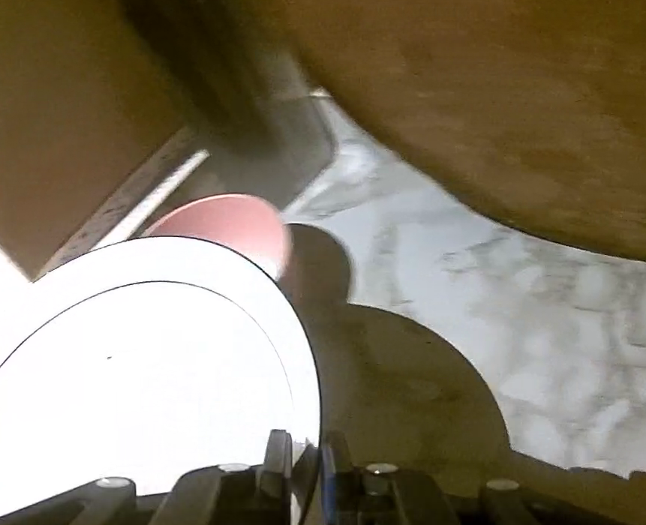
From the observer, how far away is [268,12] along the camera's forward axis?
0.264 metres

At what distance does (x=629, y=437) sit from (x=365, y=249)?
204mm

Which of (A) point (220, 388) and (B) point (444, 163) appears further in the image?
(B) point (444, 163)

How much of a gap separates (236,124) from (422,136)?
135 mm

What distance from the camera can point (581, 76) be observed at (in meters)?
0.227

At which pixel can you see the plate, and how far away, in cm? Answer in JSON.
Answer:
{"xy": [137, 387], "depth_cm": 20.1}

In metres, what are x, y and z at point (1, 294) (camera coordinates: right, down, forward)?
(-0.299, 0.024, 0.460)

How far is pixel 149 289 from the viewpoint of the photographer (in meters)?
0.209

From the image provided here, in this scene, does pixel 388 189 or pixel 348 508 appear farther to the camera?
pixel 388 189

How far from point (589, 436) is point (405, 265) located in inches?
6.16

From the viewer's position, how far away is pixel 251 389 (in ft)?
0.581

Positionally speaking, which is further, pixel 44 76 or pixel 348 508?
pixel 44 76

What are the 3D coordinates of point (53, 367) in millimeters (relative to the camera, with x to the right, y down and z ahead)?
(-114, 43, 214)

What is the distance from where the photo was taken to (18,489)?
193 millimetres

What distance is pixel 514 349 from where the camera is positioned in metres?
0.297

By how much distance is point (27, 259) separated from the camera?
32.3cm

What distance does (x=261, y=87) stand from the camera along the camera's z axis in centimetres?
37.7

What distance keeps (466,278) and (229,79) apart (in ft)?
0.656
